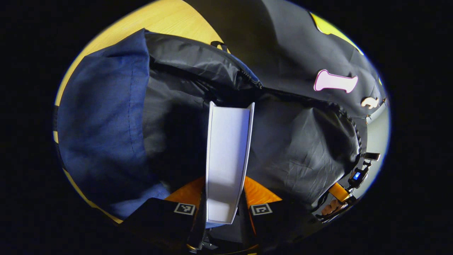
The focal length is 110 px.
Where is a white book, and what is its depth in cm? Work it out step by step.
Location: (230, 119)
Edges: (206, 160), (247, 163)
Span in the image = √((247 - 206)² + (163 - 160)²) = 41 px
Physical span ≈ 3.7 cm
Depth = focal length × physical span / span in the image = 110 × 3.7 / 41 = 9.9 cm
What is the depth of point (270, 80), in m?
0.42
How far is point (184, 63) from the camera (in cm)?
10.6
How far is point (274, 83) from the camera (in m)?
0.43
